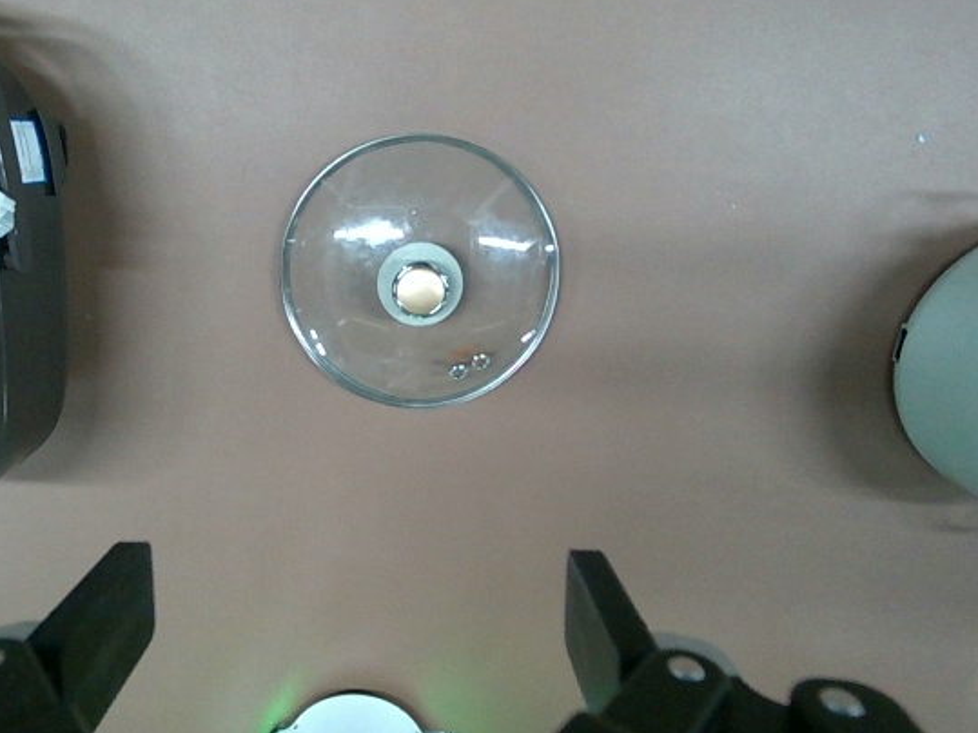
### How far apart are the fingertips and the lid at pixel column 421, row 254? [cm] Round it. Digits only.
43

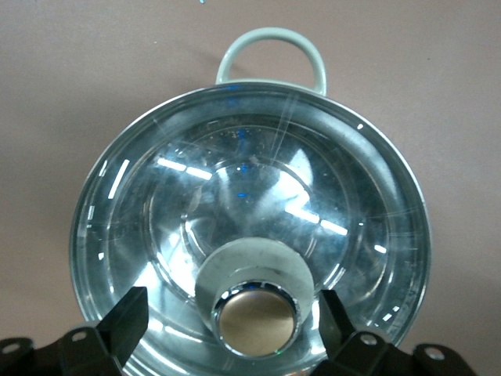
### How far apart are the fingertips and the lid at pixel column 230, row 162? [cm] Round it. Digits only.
13

